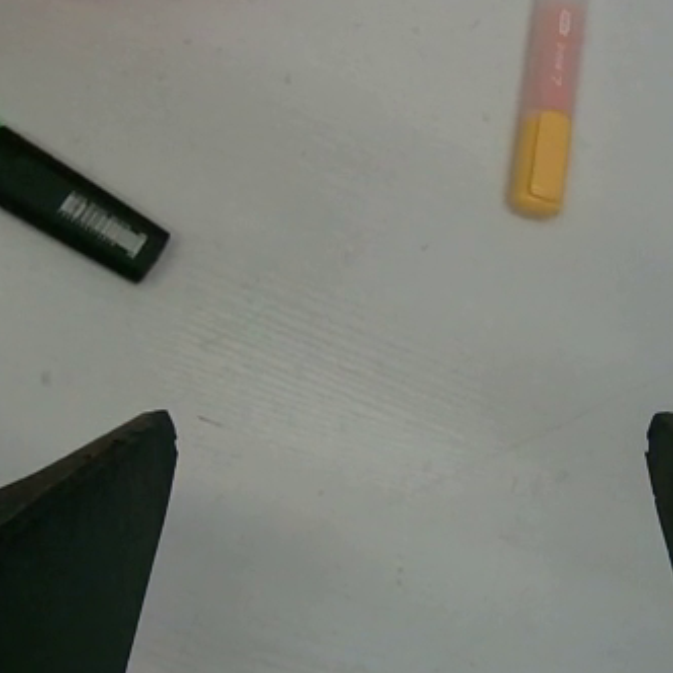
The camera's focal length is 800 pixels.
Query: Which side would I find the orange-yellow highlighter at pixel x=542, y=157 on relative to my fingers, left or right?
Result: Right.
Query: What distance along the pointing axis separates the jaws from the orange-yellow highlighter at pixel x=542, y=157?
Result: Looks like 20.1 cm.
